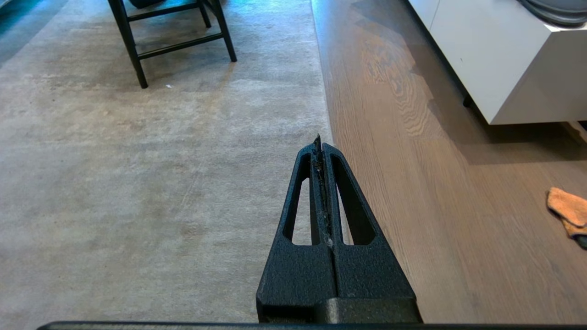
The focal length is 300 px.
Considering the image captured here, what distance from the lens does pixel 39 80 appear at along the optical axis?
1.30 m

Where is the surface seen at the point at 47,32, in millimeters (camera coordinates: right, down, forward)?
(-1321, -736, 1573)

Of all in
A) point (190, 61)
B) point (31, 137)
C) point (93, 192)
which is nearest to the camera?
point (93, 192)

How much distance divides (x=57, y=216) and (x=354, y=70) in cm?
120.5

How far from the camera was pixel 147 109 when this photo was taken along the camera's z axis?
45.77 inches

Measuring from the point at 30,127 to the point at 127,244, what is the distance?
716mm

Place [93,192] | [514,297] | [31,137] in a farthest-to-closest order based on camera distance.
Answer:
[31,137] > [93,192] > [514,297]

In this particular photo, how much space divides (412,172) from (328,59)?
0.69m

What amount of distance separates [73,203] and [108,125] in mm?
344

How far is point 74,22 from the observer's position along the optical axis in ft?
5.39

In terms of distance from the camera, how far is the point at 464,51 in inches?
40.86

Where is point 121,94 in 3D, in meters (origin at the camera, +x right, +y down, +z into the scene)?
(-0.717, -0.312, 1.224)

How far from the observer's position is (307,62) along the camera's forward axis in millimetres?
1342

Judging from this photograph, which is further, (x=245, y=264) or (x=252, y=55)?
(x=252, y=55)

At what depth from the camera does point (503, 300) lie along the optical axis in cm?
70.9

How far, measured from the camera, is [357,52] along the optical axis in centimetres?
138.5

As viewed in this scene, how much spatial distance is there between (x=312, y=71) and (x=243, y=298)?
37.81 inches

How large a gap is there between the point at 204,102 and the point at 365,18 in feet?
3.32

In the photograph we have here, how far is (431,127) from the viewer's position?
107.3 centimetres

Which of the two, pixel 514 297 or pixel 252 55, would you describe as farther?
pixel 252 55

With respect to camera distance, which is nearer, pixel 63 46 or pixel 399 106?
pixel 399 106

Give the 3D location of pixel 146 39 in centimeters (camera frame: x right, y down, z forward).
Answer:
(-75.2, -66.2, 149.2)

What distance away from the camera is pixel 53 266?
786 millimetres
